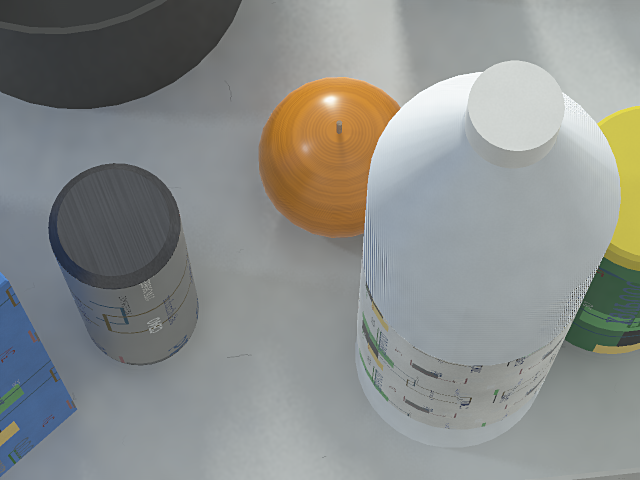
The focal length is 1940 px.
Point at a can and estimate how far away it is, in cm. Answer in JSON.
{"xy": [125, 262], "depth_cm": 76.9}
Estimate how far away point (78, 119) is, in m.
0.931
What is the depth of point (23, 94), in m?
0.923
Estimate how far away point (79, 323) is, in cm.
90.0
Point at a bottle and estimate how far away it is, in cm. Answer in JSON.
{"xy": [478, 250], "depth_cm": 64.2}
